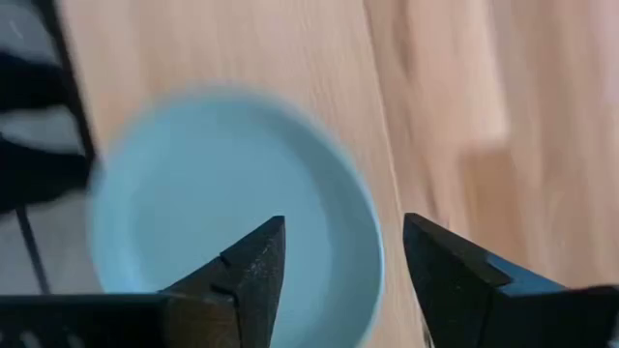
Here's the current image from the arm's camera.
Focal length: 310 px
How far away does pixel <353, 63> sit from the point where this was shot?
Depth: 17.2 cm.

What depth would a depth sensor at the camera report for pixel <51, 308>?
Roughly 3.4 cm from the viewpoint.

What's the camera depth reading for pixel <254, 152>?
Looks like 19.1 cm.

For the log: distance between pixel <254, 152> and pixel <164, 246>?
It's about 8.8 cm.

